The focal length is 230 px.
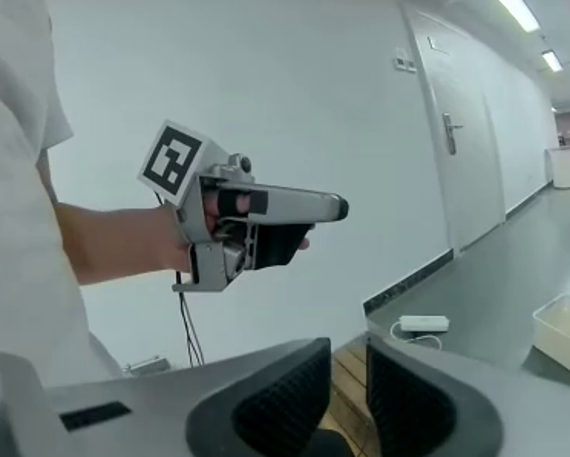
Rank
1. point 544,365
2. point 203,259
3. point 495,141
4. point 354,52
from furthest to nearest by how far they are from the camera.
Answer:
point 495,141
point 354,52
point 544,365
point 203,259

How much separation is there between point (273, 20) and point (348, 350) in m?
1.791

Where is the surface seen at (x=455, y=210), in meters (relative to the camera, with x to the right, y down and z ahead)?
(1.310, -0.141, 1.468)

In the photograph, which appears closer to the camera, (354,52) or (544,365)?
(544,365)

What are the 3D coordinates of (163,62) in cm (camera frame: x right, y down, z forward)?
(-56.9, -70.4, 87.4)

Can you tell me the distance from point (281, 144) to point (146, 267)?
91.2 cm

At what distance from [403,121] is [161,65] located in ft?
4.484

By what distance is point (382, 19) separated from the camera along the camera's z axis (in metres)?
1.195

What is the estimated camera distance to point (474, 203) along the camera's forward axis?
5.128 feet

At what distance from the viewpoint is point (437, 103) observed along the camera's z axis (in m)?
1.376

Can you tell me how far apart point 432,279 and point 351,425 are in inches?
40.87

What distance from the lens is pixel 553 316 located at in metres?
0.487

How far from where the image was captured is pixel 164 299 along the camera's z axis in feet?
3.043

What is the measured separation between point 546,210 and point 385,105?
2.614m

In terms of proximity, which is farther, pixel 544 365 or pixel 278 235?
pixel 544 365

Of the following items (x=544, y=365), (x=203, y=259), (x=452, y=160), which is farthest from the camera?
(x=452, y=160)

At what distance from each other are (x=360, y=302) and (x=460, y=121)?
1.716 meters

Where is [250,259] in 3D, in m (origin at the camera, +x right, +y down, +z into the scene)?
(-0.038, 0.034, 0.256)

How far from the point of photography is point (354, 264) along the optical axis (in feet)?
3.906

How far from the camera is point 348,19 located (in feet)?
3.671

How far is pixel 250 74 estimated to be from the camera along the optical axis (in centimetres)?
98.8

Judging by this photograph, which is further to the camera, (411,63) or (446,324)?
(411,63)

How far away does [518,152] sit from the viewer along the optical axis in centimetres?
193.9
